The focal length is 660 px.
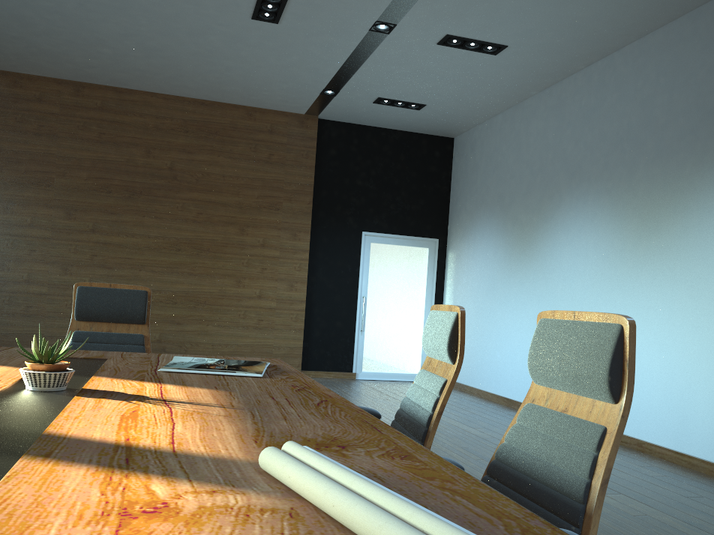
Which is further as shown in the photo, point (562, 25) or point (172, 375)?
point (562, 25)

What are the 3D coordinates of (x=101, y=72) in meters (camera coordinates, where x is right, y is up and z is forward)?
(-3.11, 2.38, 8.23)

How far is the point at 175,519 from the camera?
87 centimetres

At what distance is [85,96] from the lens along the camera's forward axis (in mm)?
8674

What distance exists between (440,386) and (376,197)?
7.65 m

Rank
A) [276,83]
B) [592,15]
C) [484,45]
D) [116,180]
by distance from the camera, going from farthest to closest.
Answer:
1. [116,180]
2. [276,83]
3. [484,45]
4. [592,15]

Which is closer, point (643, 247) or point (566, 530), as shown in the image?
point (566, 530)

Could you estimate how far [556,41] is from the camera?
6.43m

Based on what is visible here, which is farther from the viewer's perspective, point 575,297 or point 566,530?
point 575,297

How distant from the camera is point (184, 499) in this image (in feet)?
3.16

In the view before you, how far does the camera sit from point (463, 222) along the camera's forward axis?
9.61 metres

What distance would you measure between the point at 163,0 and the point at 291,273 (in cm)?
415

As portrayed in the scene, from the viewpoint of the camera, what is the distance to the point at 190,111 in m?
9.03

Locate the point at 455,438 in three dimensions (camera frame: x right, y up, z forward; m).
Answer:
(0.85, -1.48, 5.66)

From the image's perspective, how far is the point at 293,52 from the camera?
717 cm

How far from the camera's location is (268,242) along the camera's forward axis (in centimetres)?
926

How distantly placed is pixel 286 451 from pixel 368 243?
8644mm

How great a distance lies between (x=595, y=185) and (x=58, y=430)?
6192 mm

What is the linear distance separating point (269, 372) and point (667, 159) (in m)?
4.46

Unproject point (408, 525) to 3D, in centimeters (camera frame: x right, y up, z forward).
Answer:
(6, -31, 78)

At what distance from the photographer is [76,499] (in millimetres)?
927

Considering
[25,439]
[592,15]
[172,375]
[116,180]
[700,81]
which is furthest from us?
[116,180]

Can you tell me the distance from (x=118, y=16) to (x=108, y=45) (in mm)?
862
